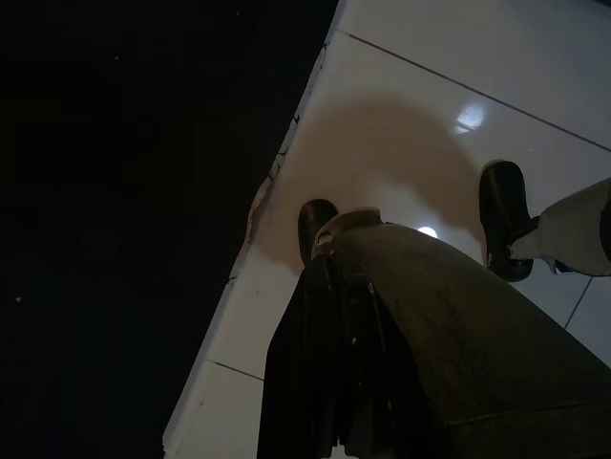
**Which one is closer to the lens, the spot at pixel (368,425) or the spot at pixel (496,156), in this image?**
spot at pixel (368,425)

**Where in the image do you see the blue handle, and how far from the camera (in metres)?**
Not in this picture

**what depth is the spot at pixel (432,124) at
In metres, please. No need to be exact. Number only.**
0.59

**Locate the white floor and estimate the distance from the camera (metres).**
(457,86), 0.59 m

